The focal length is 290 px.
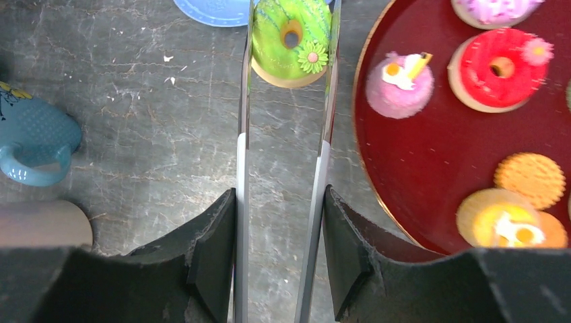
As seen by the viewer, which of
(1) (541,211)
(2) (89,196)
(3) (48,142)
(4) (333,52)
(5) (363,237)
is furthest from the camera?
(2) (89,196)

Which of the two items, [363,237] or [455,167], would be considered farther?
[455,167]

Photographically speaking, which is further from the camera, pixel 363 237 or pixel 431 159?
pixel 431 159

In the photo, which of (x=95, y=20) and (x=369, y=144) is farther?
(x=95, y=20)

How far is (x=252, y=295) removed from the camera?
0.928 ft

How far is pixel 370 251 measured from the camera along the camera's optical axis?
73 mm

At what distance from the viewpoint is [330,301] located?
27.3 centimetres

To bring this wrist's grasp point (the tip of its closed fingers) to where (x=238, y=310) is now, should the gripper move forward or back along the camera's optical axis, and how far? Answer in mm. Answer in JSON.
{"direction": "back", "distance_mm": 26}

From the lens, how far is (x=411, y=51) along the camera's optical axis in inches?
10.61

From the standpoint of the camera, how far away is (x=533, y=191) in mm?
239

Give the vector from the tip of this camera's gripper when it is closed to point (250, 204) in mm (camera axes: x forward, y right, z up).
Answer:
(139, -31, -25)

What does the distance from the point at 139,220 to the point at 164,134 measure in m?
0.094

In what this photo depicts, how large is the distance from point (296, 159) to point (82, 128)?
24.1cm

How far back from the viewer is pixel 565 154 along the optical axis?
9.73 inches

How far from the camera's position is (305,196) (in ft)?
0.922

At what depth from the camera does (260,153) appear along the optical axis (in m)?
0.290

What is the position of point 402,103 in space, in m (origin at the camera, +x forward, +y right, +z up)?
(0.244, 0.100, 0.050)

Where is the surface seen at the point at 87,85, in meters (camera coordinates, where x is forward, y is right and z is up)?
(0.322, -0.220, 0.086)

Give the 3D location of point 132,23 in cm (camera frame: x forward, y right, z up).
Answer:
(31.8, -16.6, 15.4)

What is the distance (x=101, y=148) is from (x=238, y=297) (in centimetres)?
27.2

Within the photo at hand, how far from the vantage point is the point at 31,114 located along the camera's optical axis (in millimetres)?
256

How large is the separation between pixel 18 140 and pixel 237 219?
0.236 m

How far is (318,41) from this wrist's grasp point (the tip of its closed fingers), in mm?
85

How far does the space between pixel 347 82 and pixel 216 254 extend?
230 millimetres

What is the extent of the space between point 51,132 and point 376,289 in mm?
326

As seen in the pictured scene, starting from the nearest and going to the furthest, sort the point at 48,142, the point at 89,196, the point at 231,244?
the point at 231,244
the point at 48,142
the point at 89,196

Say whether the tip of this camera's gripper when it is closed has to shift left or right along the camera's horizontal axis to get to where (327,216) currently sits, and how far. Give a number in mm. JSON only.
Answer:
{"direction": "right", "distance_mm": 21}
